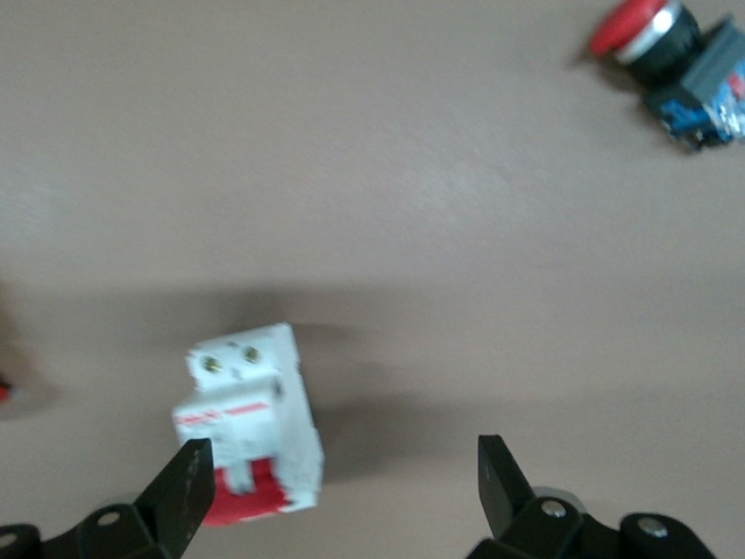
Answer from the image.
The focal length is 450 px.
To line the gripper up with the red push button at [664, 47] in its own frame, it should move 13.5 centimetres to the right and 15.6 centimetres up.
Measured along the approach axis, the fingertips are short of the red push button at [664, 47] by 4.4 centimetres.
